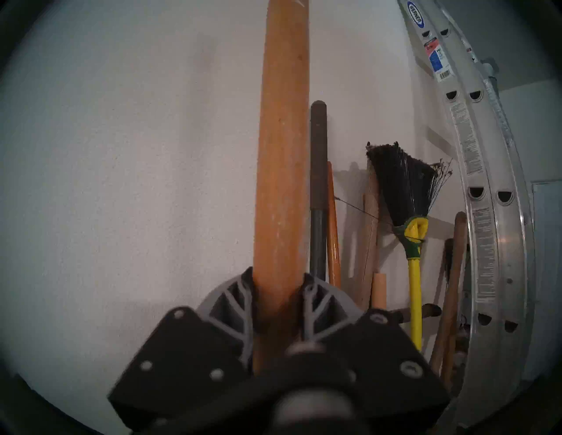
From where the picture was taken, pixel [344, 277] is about 48.9 centimeters away.
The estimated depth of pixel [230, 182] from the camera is 37.7 centimeters.
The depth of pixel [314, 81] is 47.0 centimeters.
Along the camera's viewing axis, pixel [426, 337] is 65.8 centimeters out.
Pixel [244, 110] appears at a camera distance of 39.2 centimeters.
